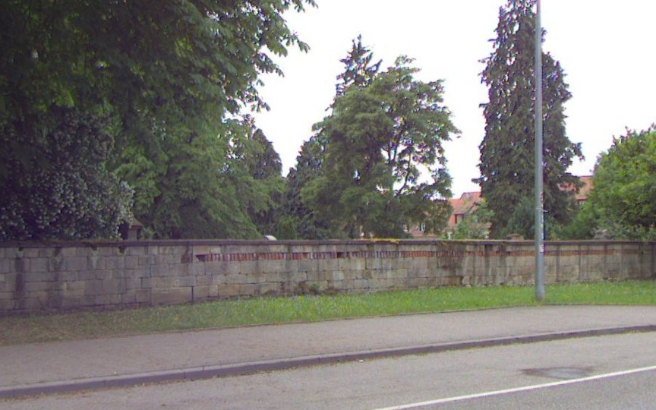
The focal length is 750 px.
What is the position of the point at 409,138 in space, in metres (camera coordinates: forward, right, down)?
(61.73, 6.49, -5.16)

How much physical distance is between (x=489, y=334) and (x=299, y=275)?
6405 mm

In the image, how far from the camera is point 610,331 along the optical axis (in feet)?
43.4

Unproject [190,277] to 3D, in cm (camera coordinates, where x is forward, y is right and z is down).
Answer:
(1562, -294, 148)

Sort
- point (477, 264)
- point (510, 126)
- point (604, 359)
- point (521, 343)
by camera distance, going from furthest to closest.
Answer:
point (510, 126), point (477, 264), point (521, 343), point (604, 359)

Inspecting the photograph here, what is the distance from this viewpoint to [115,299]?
14523 millimetres

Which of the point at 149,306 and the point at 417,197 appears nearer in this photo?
the point at 149,306

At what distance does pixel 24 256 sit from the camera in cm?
1347

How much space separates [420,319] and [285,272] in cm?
470

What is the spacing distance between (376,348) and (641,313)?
723 cm

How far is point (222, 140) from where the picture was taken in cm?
3650

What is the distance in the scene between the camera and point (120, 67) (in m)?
12.4

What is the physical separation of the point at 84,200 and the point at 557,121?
150 feet

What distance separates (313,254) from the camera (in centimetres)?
1795

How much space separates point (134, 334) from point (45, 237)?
155 inches

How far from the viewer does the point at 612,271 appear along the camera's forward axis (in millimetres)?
26524

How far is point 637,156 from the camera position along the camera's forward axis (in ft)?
103

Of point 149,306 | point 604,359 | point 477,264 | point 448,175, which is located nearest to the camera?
point 604,359

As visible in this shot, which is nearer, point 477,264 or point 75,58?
point 75,58

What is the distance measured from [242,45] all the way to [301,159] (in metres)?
58.8

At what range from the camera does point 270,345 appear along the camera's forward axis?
408 inches

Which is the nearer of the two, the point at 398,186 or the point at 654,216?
the point at 654,216

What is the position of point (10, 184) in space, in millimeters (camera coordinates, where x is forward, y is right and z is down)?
(13976, -6173, -388)
